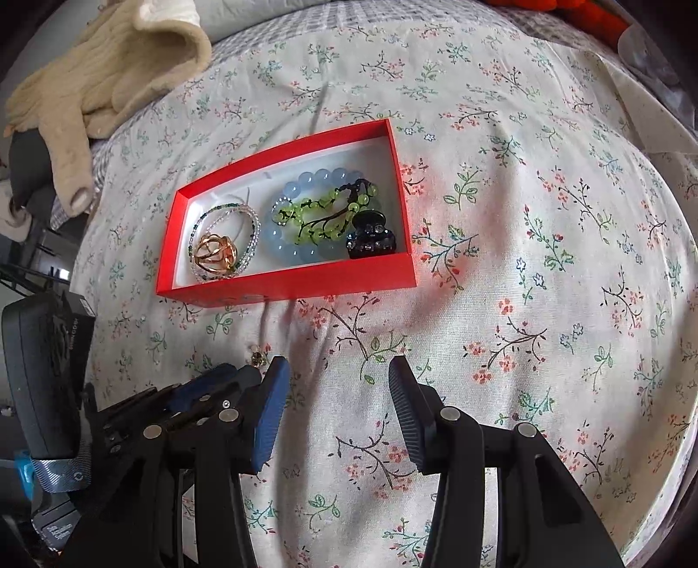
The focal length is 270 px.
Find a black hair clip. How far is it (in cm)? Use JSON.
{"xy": [371, 239], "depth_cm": 12.5}
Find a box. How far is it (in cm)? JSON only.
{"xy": [367, 144], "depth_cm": 15.1}
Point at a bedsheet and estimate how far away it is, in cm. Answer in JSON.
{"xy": [551, 182], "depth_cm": 15.2}
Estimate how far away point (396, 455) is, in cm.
14.0
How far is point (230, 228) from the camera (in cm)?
18.5
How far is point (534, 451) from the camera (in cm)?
5.4
